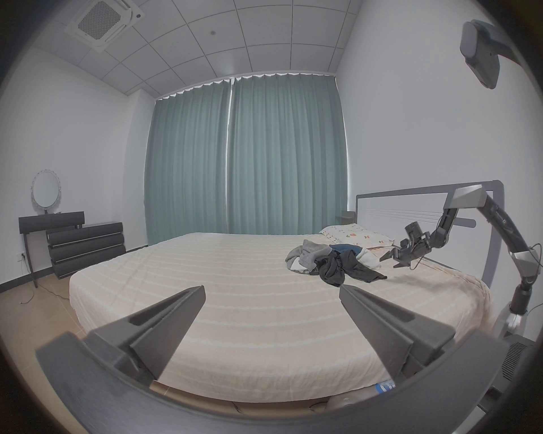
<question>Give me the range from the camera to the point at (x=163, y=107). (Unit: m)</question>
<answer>1.952</answer>
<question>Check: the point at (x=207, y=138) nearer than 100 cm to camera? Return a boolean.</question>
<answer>false</answer>
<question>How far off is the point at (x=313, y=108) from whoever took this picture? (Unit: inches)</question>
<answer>71.0</answer>
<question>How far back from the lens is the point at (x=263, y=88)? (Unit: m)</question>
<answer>1.819</answer>
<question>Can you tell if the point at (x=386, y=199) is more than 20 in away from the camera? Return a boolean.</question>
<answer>true</answer>
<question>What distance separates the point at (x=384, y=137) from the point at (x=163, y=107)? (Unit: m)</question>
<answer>3.437</answer>
